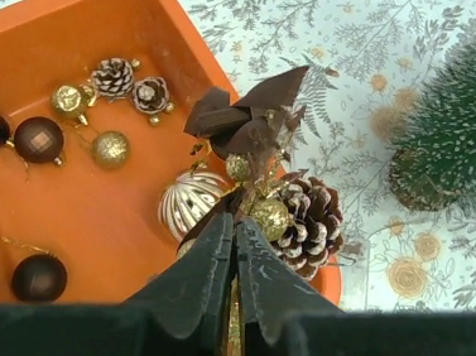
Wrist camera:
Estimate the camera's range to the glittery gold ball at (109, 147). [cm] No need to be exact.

49

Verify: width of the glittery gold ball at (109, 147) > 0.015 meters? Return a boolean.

true

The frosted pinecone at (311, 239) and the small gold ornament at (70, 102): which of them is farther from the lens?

small gold ornament

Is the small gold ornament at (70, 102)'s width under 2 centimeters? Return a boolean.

false

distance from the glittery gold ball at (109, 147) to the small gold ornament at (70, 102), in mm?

66

